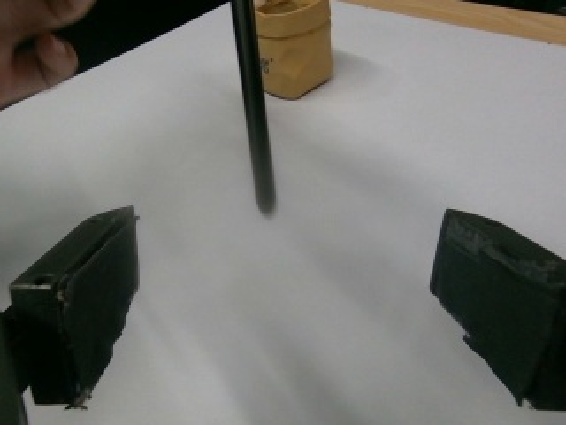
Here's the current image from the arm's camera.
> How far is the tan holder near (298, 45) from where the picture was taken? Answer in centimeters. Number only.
31.5
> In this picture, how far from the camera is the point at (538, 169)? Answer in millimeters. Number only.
255
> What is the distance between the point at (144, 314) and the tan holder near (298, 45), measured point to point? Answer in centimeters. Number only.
23.7
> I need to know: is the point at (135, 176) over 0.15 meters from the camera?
Yep.
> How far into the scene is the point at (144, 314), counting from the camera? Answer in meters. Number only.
0.220
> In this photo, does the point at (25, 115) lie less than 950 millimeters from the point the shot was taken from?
Yep.
